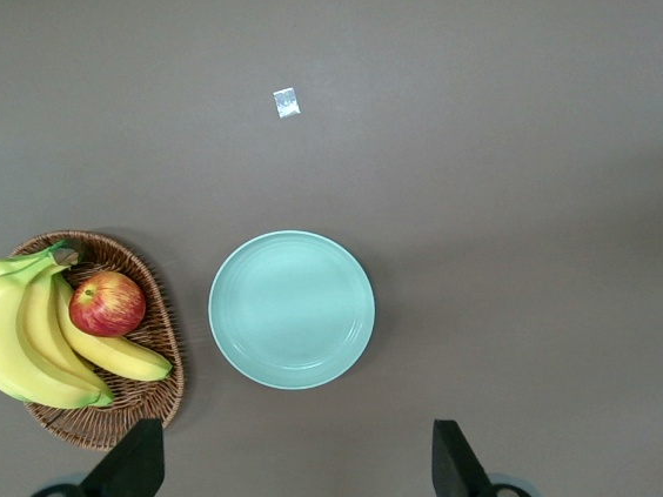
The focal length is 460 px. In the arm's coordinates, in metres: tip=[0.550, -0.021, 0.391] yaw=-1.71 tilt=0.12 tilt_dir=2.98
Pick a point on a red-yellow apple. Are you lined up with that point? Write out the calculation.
Red-yellow apple: pixel (107, 303)
Where the gripper would land: (320, 243)
Offset right in the image: about -0.228 m
Offset up in the image: about -0.050 m
Image right, in the arm's axes = (cos(yaw), sin(yaw)) = (cos(-1.71), sin(-1.71)) = (-0.139, -0.990)
Image up, in the arm's axes = (-sin(yaw), cos(yaw)) = (0.990, -0.139)
Move = offset right * image right + offset up * image up = -0.228 * (-0.139, -0.990) + (-0.050) * (0.990, -0.139) = (-0.018, 0.233) m
New position = tip + move = (0.550, -0.021) + (-0.018, 0.233) = (0.532, 0.212) m
Distance to move = sqrt((-0.018)^2 + 0.233^2) = 0.234 m
Lined up (within 0.02 m)? 0.234 >= 0.02, so no
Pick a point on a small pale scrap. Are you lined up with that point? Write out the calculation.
Small pale scrap: pixel (286, 102)
Where the gripper would land: (320, 243)
Offset right in the image: about -0.036 m
Offset up in the image: about 0.162 m
Image right, in the arm's axes = (cos(yaw), sin(yaw)) = (cos(-1.71), sin(-1.71)) = (-0.139, -0.990)
Image up, in the arm's axes = (-sin(yaw), cos(yaw)) = (0.990, -0.139)
Move = offset right * image right + offset up * image up = -0.036 * (-0.139, -0.990) + 0.162 * (0.990, -0.139) = (0.165, 0.013) m
New position = tip + move = (0.550, -0.021) + (0.165, 0.013) = (0.715, -0.008) m
Distance to move = sqrt(0.165^2 + 0.013^2) = 0.166 m
Lined up (within 0.02 m)? 0.166 >= 0.02, so no
